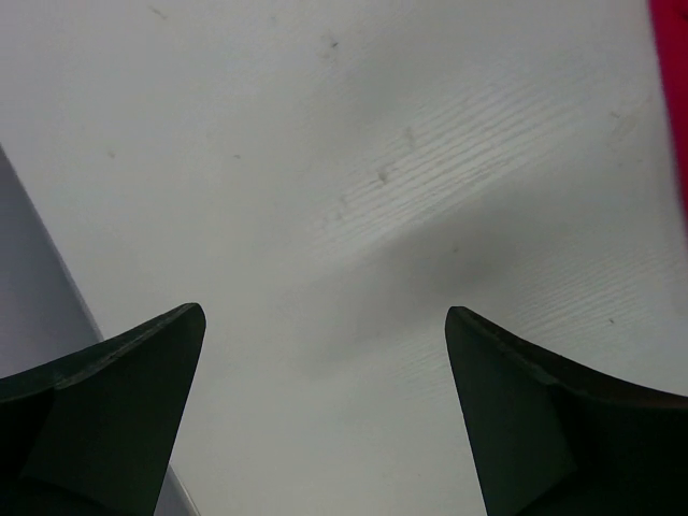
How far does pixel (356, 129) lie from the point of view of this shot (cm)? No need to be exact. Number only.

26

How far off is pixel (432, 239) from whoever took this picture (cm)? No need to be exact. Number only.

26

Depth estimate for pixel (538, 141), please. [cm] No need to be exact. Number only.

23

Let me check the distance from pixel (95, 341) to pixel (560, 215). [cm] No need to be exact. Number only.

41

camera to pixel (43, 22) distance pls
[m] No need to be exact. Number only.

0.32

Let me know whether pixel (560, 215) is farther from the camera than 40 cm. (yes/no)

No

